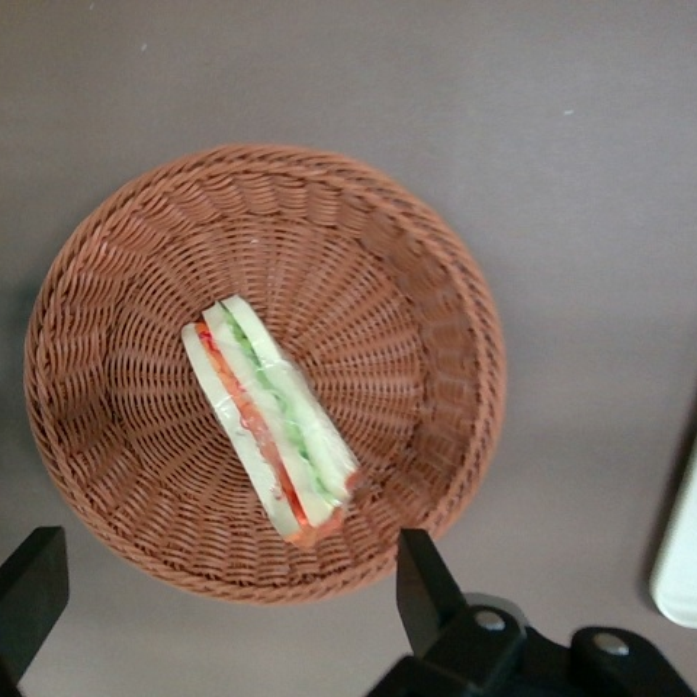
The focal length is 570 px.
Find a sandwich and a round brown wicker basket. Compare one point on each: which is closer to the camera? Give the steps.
Sandwich: at (270, 417), depth ≈ 30.8 cm
Round brown wicker basket: at (102, 362), depth ≈ 38.4 cm
Depths: 30.8 < 38.4
Closer: sandwich
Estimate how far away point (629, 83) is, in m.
0.343
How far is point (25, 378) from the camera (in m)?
0.343
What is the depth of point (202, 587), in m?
0.378
